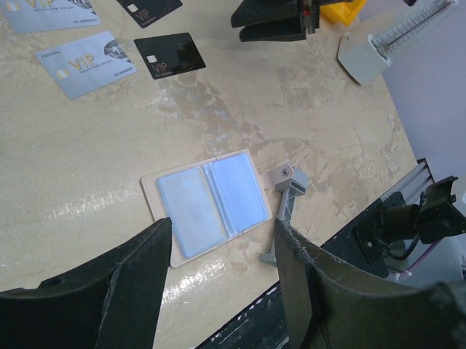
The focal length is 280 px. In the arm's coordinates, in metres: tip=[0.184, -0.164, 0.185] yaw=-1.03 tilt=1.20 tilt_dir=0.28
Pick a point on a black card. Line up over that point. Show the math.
Black card: pixel (169, 54)
Where the gripper would land: (134, 241)
Error right in the picture ≈ 0.020 m
Error up in the picture ≈ 0.233 m
Picture right, in the arm's axes = (cos(yaw), sin(yaw)) = (cos(-1.03), sin(-1.03)) = (0.515, -0.857)
Picture up, in the arm's axes = (-sin(yaw), cos(yaw)) = (0.857, 0.515)
Move = error right * picture right + error up * picture up = 0.020 * (0.515, -0.857) + 0.233 * (0.857, 0.515) = (0.210, 0.103) m
Goal = tip + move = (0.184, -0.164) + (0.210, 0.103) = (0.394, -0.061) m
Distance to move = sqrt(0.210^2 + 0.103^2) = 0.234 m
Already lined up (within 0.02 m)? 0.234 >= 0.02, so no
